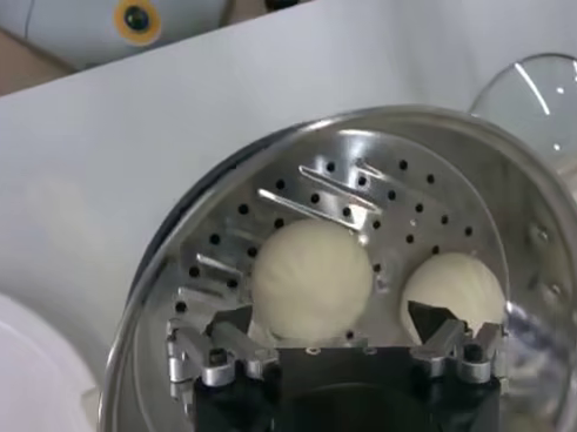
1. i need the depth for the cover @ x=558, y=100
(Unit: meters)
Close to 0.475m.
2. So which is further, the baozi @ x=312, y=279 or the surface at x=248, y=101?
The surface at x=248, y=101 is the farther one.
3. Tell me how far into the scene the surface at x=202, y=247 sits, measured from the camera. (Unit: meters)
It's about 0.237m away.
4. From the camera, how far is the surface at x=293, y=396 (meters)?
It's roughly 0.136m from the lens.
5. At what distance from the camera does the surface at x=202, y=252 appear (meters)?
Maybe 0.238m.
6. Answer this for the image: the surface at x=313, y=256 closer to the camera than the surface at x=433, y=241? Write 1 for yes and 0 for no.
1
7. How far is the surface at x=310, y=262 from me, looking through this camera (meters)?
Estimated at 0.217m.
